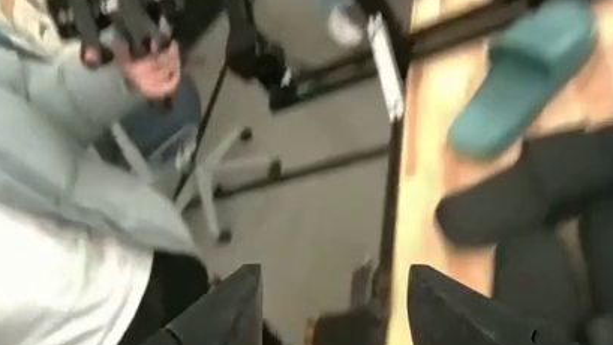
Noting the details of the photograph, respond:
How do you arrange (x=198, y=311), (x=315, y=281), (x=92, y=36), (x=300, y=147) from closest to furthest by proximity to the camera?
(x=198, y=311) → (x=92, y=36) → (x=315, y=281) → (x=300, y=147)

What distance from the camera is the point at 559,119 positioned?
590 millimetres

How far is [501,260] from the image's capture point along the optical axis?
505 mm

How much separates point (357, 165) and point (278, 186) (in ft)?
1.322

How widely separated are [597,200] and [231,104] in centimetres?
259.8

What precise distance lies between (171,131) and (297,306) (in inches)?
32.14

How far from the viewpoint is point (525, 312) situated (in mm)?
455

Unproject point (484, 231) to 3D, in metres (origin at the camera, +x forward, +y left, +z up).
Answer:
(0.524, -0.191, -0.064)

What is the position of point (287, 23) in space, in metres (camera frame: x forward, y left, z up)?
(3.228, 0.128, 0.964)

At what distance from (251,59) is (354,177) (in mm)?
1160

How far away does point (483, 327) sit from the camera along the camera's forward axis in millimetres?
74

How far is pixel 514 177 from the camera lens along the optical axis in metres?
0.533

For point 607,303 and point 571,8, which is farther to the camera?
point 571,8

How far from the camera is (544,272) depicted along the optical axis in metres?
0.470

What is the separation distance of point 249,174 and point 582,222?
191.0 cm

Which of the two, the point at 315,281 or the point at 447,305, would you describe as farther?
the point at 315,281

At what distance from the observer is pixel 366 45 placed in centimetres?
84.1

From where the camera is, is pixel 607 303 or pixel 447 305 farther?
pixel 607 303

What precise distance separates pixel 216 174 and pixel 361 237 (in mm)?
925

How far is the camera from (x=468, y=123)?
634 mm

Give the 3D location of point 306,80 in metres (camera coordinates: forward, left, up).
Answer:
(0.923, 0.001, 0.171)

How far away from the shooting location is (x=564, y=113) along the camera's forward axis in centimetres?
59.0

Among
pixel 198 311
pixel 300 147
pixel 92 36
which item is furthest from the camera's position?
pixel 300 147
